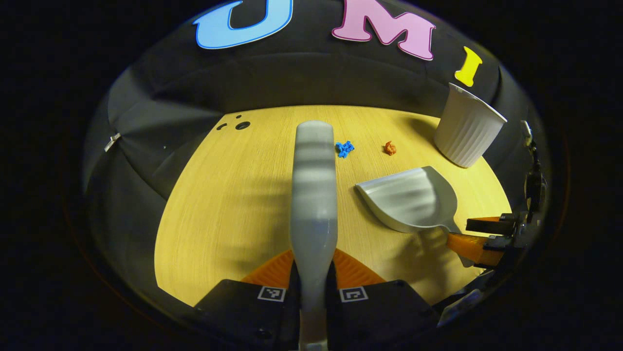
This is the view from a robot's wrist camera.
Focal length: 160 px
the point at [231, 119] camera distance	523 mm
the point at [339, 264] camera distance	104 mm
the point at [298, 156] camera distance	129 mm
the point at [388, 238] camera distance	231 mm
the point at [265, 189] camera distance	304 mm
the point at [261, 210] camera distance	271 mm
